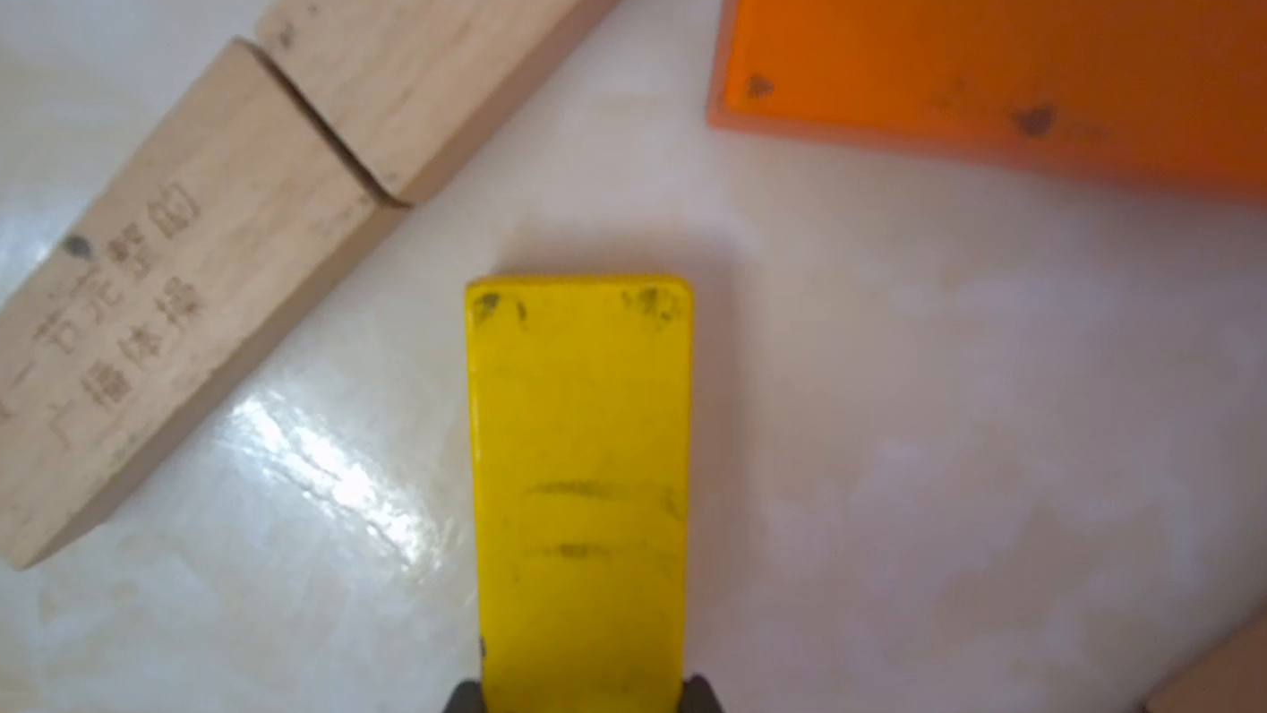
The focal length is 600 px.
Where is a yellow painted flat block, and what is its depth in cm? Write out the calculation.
Position in the image: (580, 502)
Edges: (478, 584), (685, 584)
Span in pixels = 685 - 478 = 207 px
Physical span ≈ 2.9 cm
Depth = focal length * physical span / span in pixels = 600 * 2.9 / 207 = 8.4 cm
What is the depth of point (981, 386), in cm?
9.1
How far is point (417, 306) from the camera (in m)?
0.092
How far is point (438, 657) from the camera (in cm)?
10.5
